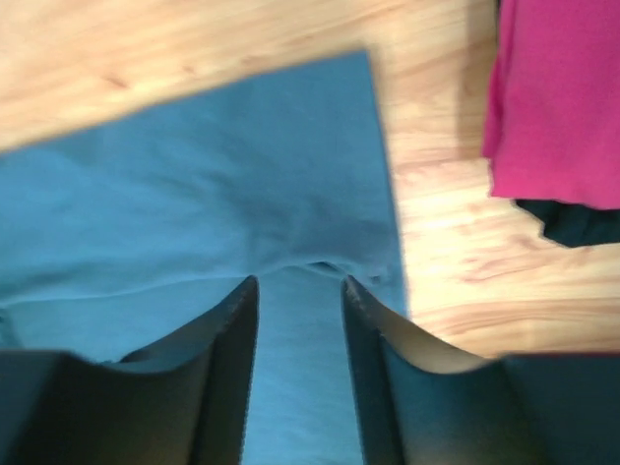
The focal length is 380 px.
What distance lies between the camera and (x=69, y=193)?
30.2cm

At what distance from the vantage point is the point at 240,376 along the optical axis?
10.2 centimetres

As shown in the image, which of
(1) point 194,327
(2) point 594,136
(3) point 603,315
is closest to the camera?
(1) point 194,327

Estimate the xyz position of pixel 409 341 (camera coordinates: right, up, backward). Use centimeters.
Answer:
(2.1, -2.3, -8.2)

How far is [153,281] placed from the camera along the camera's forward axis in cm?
31.5

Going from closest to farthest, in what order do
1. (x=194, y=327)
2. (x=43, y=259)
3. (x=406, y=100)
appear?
(x=194, y=327) → (x=406, y=100) → (x=43, y=259)

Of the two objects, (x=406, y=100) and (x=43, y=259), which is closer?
(x=406, y=100)

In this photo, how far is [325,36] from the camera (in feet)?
0.787

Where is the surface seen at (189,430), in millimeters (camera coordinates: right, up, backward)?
(-20, -32, -61)

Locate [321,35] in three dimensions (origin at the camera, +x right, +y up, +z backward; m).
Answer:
(0.007, 0.125, -0.240)

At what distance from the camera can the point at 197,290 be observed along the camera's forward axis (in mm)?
314

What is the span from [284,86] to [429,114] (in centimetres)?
9.6

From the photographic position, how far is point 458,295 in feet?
0.917

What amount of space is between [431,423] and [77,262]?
34.4cm

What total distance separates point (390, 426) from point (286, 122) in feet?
0.729

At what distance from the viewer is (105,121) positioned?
27.9cm

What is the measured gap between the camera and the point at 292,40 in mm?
243

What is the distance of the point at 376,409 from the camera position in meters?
0.082

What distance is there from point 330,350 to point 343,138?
0.169 meters

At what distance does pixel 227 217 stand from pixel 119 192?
9.0cm

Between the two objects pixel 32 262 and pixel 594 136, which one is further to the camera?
pixel 32 262

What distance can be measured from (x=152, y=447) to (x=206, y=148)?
0.244m

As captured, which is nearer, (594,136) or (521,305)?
(594,136)
